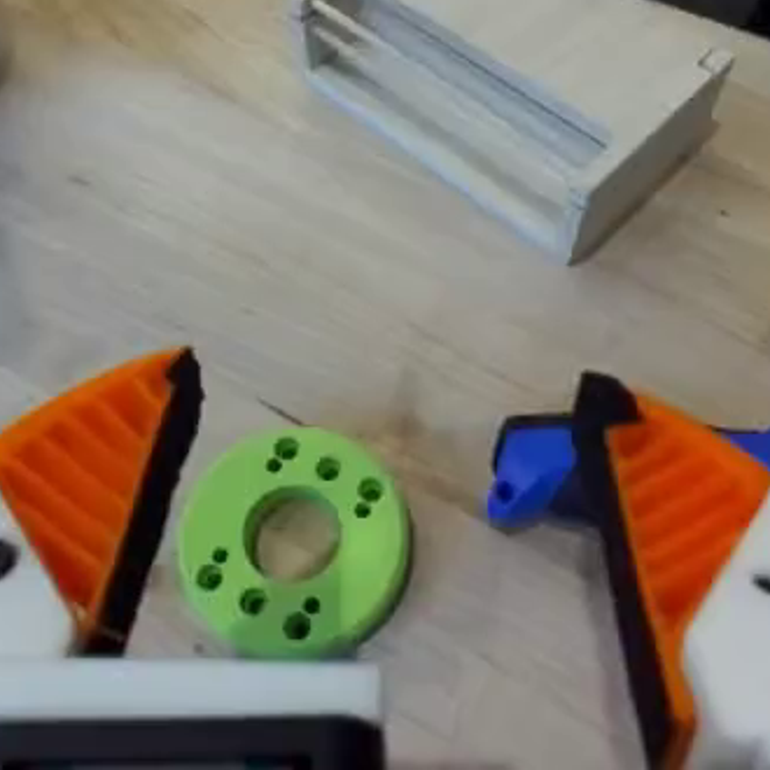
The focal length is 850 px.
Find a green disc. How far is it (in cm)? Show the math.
Position in the image: (288, 619)
Edges: (180, 542), (409, 542)
Apparent size = 409 - 180 = 229 px
Real size ≈ 8.7 cm
Depth = focal length * real size / apparent size = 850 * 8.7 / 229 = 32.3 cm
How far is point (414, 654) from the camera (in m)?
0.321
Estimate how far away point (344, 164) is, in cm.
43.5
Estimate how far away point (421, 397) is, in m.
0.371
